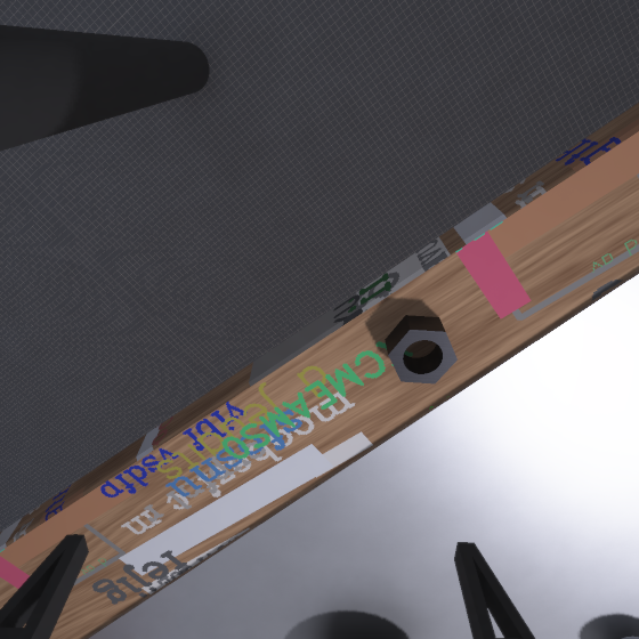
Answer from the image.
### Distance of the nut at (423, 364) from the lens?
A) 289 mm
B) 154 mm
C) 82 mm
A) 289 mm

### Is it the spot at pixel (540, 160) or the spot at pixel (575, 224) that's closer to the camera?
A) the spot at pixel (575, 224)
B) the spot at pixel (540, 160)
A) the spot at pixel (575, 224)

### Determine the distance from the nut at (423, 364) to the spot at pixel (540, 160).
A) 946 mm
B) 2043 mm
A) 946 mm

